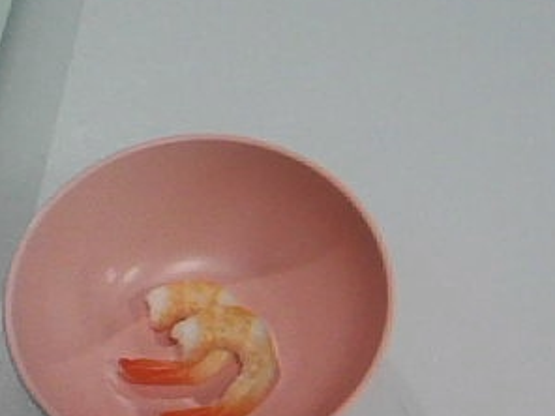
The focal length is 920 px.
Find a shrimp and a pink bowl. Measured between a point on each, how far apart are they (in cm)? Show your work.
Shrimp: at (233, 330), depth ≈ 35.7 cm
Pink bowl: at (240, 214), depth ≈ 36.9 cm
Difference in the image plane ≈ 4.6 cm
Depth difference = 36.9 - 35.7 = 1.2 cm
Total distance = sqrt(difference in the image plane^2 + depth difference^2) = sqrt(4.6^2 + 1.2^2) = 4.8 cm
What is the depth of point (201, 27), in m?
0.460
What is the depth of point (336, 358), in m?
0.342
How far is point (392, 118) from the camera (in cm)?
43.6
